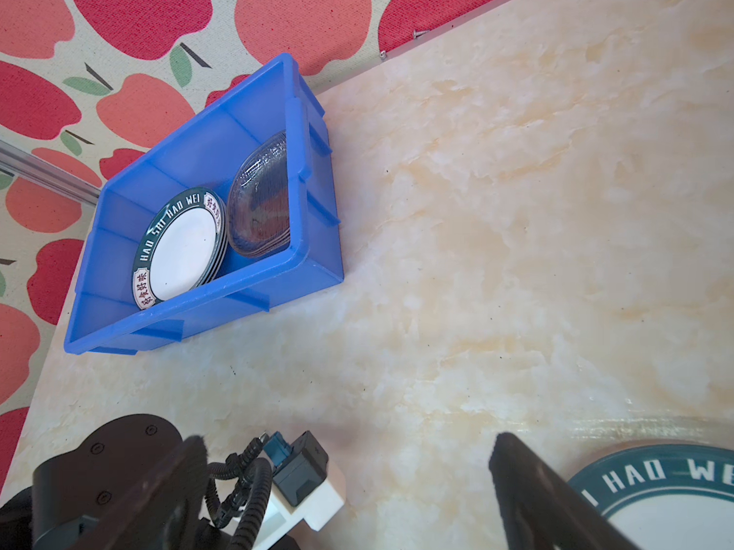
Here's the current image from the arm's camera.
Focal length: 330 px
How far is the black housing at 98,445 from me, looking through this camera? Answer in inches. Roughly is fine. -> approximately 7 in
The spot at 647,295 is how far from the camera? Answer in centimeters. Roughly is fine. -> approximately 23 cm
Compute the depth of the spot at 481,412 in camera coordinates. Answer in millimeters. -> approximately 256 mm
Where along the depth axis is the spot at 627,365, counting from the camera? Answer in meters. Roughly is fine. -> approximately 0.23 m
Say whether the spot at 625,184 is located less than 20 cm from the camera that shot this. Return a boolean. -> false
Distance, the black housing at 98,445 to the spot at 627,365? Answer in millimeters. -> approximately 328 mm
